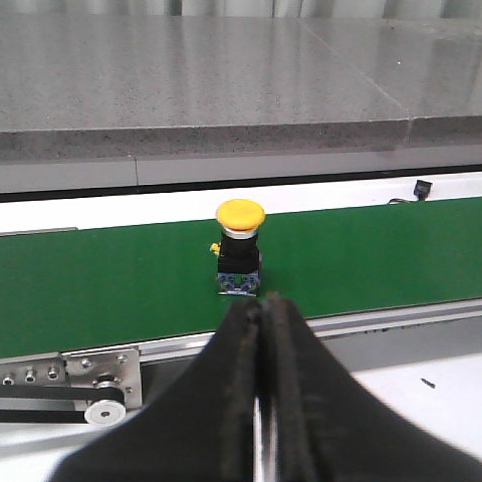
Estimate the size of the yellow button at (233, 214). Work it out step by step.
Real size ≈ 3.7 cm
Edges: (216, 214), (264, 214)
Size in the image = 264 − 216 = 48 px
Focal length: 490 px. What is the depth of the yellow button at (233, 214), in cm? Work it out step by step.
Distance from the camera = focal length × real size ÷ size in the image = 490 × 3.7 ÷ 48 = 37.8 cm
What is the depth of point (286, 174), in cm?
69.8
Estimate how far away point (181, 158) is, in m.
0.643
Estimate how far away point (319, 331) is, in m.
0.394
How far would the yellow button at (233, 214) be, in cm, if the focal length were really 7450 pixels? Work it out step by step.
Distance from the camera = focal length × real size ÷ size in the image = 7450 × 3.7 ÷ 48 = 574.3 cm
